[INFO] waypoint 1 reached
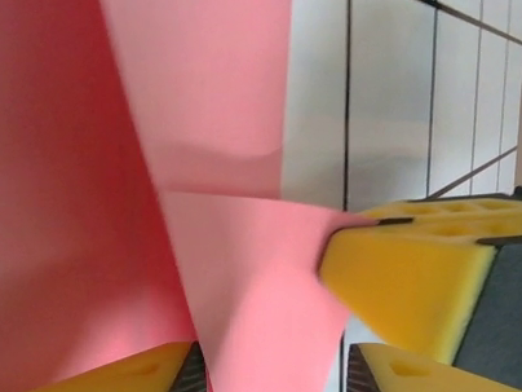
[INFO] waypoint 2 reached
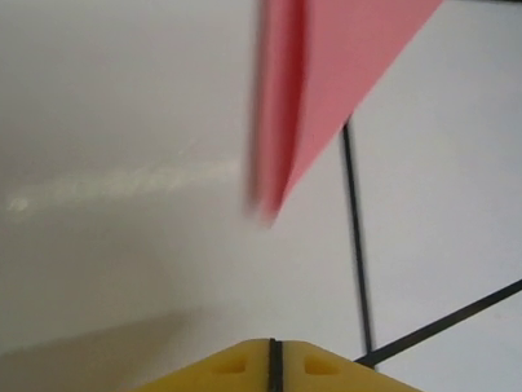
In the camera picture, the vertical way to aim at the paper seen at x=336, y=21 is up.
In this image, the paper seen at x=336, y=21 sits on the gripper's right.
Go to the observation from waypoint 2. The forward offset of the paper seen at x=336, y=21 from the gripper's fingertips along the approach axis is 6.6 cm.
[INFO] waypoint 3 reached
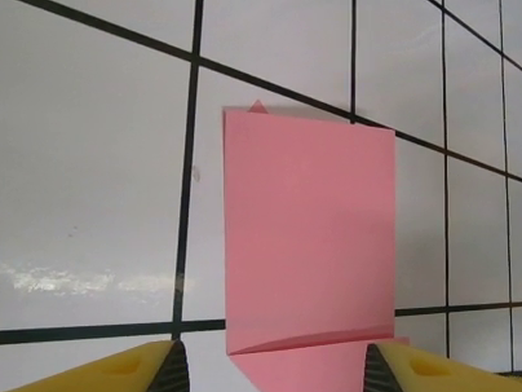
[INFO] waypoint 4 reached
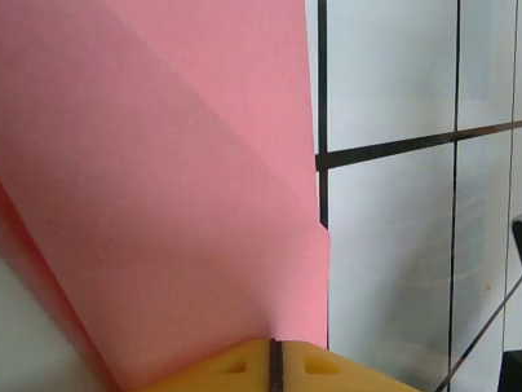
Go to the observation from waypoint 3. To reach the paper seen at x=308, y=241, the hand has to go right.
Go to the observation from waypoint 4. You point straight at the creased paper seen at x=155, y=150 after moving 1.8 cm left and 4.3 cm up.
